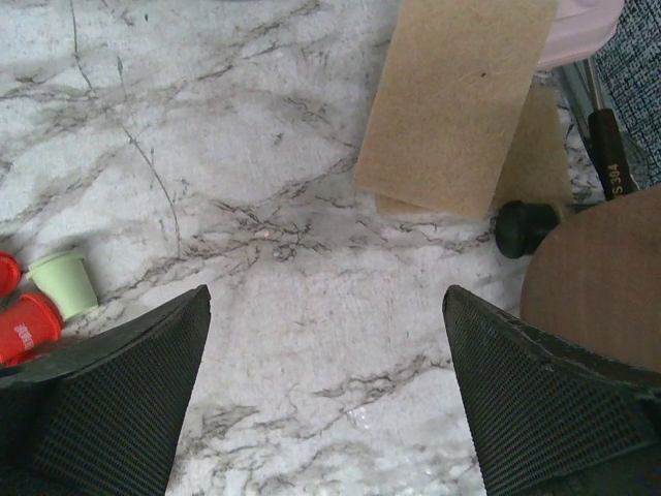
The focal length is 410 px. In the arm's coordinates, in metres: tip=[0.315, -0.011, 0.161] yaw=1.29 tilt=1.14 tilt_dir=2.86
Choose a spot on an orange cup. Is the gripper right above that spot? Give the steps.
Orange cup: pixel (31, 324)
Spot straight below the gripper: (325, 329)
Gap right in the image ≈ -0.186 m
Gap up in the image ≈ 0.000 m
Image right, in the arm's axes = (cos(yaw), sin(yaw)) = (cos(1.29), sin(1.29)) = (0.277, 0.961)
Image up, in the arm's axes = (-sin(yaw), cos(yaw)) = (-0.961, 0.277)
Move = gap right · image right + gap up · image up = -0.186 · (0.277, 0.961) + 0.000 · (-0.961, 0.277) = (-0.052, -0.179) m
Goal = tip + move = (0.315, -0.011) + (-0.052, -0.179) = (0.263, -0.190) m
Distance to move = √((-0.052)² + (-0.179)²) = 0.186 m
Lined up (within 0.02 m)? 0.186 ≥ 0.02, so no
